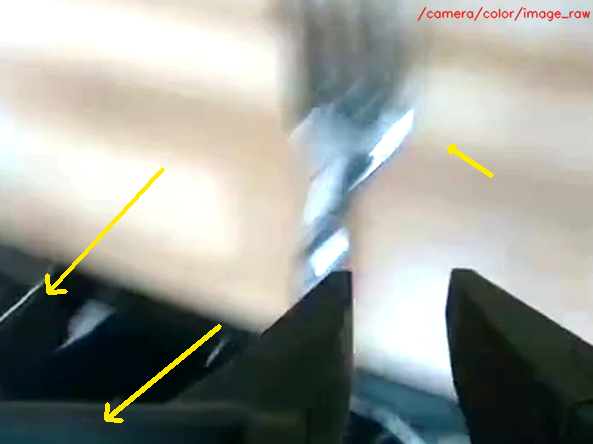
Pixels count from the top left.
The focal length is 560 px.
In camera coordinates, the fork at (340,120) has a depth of 13.5 centimetres.
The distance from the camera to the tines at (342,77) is 12.8 centimetres.
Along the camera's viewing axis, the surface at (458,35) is 11.0 centimetres out.
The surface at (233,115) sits 14.9 centimetres from the camera.
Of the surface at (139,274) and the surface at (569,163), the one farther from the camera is the surface at (139,274).
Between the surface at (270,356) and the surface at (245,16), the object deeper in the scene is the surface at (245,16).
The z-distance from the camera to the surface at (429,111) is 12.3 centimetres.
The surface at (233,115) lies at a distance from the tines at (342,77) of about 3.5 centimetres.
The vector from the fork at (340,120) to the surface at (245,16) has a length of 3.4 centimetres.
